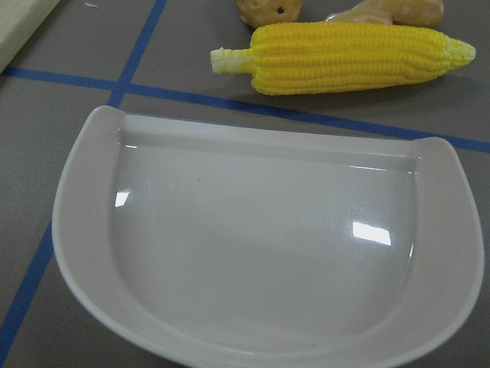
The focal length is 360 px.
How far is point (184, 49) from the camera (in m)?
0.31
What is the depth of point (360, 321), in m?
0.20
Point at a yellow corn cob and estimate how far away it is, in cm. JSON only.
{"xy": [318, 57], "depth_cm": 25.0}
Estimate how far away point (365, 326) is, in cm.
19.8
